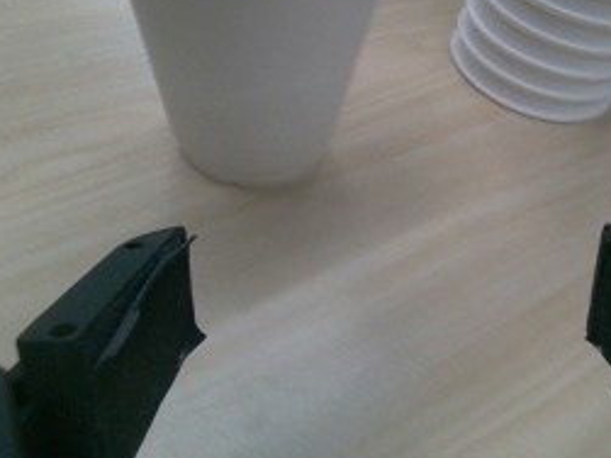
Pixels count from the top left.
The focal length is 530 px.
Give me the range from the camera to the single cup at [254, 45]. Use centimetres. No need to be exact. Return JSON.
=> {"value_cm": 15}
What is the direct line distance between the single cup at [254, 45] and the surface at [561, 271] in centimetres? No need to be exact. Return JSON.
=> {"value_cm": 14}
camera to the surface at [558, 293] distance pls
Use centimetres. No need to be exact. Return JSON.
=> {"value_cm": 19}
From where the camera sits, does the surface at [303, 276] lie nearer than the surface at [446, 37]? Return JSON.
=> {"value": true}
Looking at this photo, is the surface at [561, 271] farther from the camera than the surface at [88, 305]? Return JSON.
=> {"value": true}
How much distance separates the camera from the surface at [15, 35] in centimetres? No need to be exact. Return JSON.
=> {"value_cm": 24}
